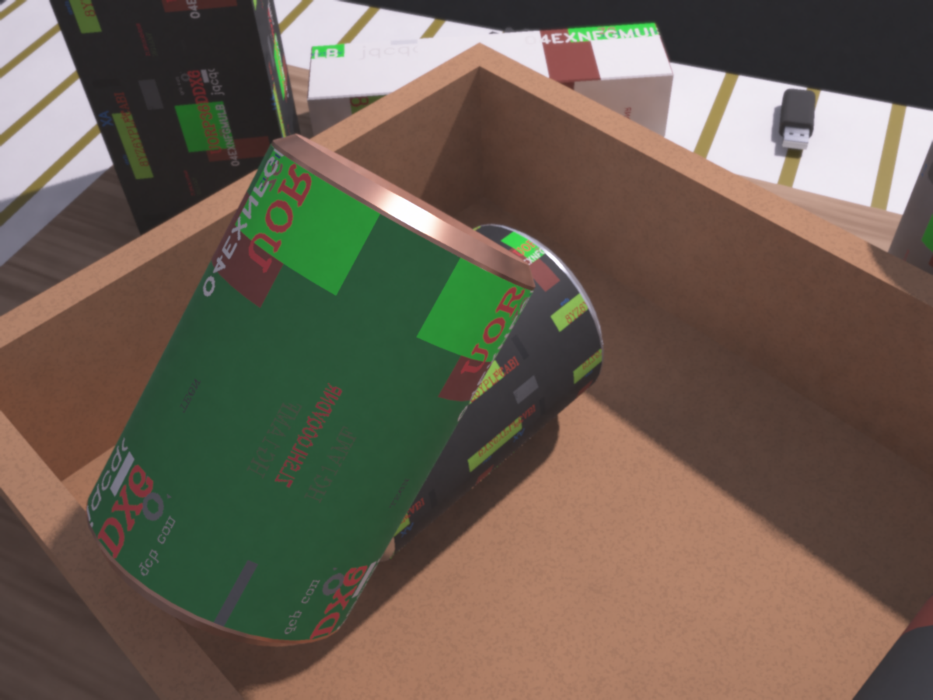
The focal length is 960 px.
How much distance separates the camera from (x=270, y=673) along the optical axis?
31.4cm

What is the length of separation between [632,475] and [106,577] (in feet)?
0.62

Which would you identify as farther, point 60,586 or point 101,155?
point 101,155

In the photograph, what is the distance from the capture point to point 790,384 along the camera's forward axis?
38.1 cm

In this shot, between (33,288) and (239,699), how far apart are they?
27.4 centimetres

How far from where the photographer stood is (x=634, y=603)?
1.065 ft

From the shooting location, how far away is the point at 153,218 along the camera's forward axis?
1.469 feet

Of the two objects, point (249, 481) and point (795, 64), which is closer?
point (249, 481)

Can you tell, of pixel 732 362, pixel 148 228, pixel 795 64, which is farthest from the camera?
pixel 795 64

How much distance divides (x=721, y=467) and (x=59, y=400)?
9.53 inches

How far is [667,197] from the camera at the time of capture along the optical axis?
1.224 ft

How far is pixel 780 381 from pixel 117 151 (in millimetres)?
296

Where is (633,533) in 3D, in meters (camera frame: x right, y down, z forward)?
(0.059, 0.065, 0.342)

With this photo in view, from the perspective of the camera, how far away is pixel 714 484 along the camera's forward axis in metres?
0.35

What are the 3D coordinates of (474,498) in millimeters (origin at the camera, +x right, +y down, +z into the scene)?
(3, 55, 354)

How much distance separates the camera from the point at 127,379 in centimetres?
36.2

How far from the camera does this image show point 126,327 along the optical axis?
1.144 ft

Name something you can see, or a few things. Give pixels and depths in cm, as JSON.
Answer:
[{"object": "can", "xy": [302, 400], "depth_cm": 21.1}]
